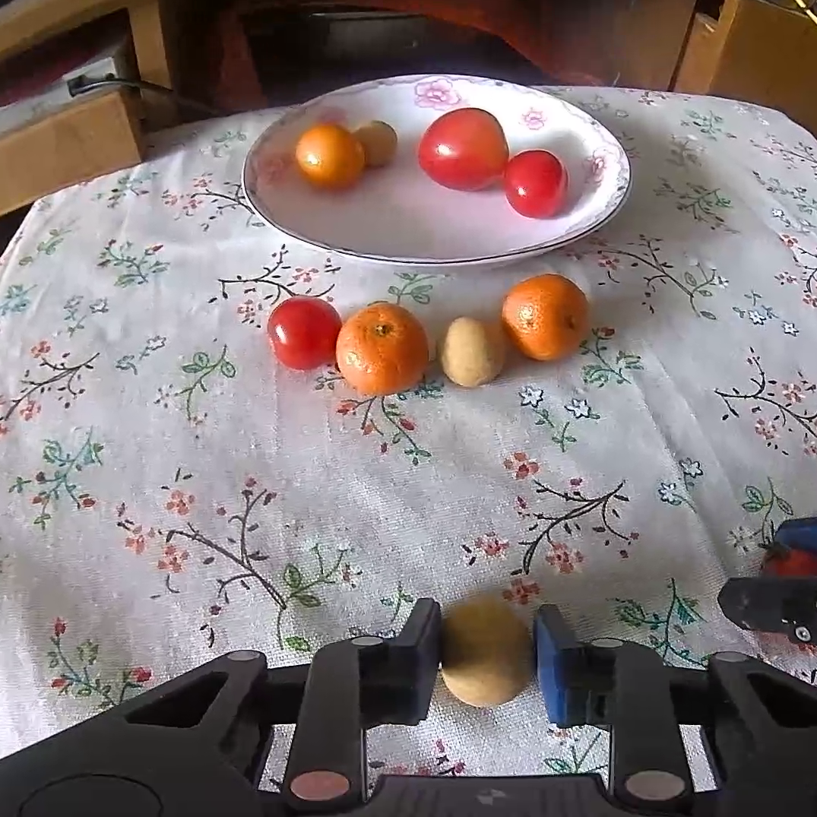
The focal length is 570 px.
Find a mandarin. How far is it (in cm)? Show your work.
Pixel: (381, 349)
Endpoints: (334, 355), (428, 341)
Size in the image = sqrt((428 - 334)^2 + (355 - 341)^2) = 95 px
Real size ≈ 3.3 cm
Depth = focal length * real size / size in the image = 570 * 3.3 / 95 = 19.8 cm
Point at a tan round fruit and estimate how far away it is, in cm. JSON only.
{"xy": [483, 649], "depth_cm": 14.0}
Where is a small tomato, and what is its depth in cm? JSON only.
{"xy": [302, 331], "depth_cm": 18.9}
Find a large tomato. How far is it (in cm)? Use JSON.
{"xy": [460, 150], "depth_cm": 22.8}
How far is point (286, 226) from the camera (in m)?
0.21
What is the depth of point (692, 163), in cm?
29.9
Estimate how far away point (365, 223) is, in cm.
23.9
